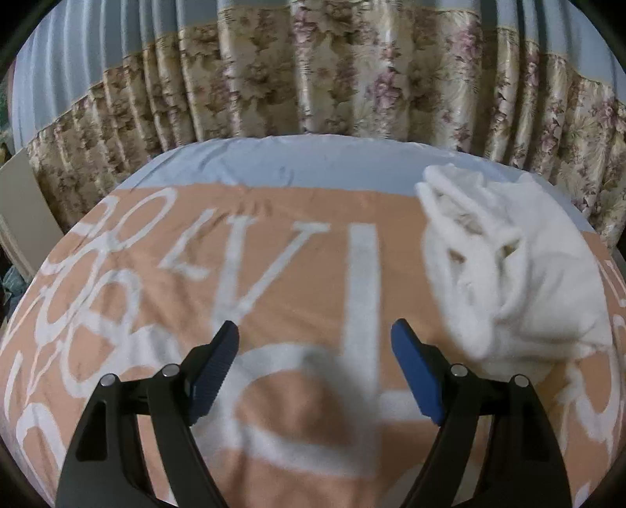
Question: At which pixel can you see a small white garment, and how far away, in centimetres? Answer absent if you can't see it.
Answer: [509, 266], 11 centimetres

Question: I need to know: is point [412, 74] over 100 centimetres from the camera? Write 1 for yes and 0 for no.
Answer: 0

